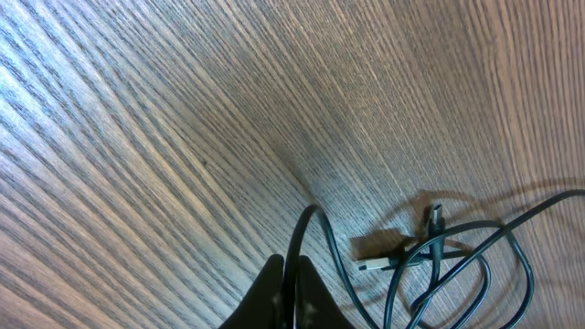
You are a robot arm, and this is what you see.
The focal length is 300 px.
Input: The spot at x=408, y=276 vs the spot at x=498, y=28, which is nearer the lens?
Output: the spot at x=498, y=28
Input: what depth is the spot at x=405, y=167 at
Give it in mm.
Output: roughly 138 millimeters
Input: Estimate the distance that separates the spot at x=257, y=34 and the spot at x=405, y=167. Give it in mm.
Output: roughly 88 millimeters
